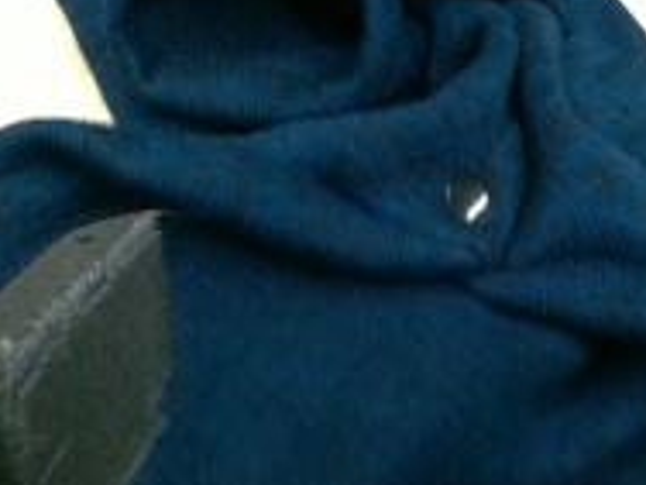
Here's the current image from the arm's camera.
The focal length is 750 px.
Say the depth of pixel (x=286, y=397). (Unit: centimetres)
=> 18.0 cm
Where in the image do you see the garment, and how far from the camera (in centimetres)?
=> (x=390, y=221), 19.7 cm
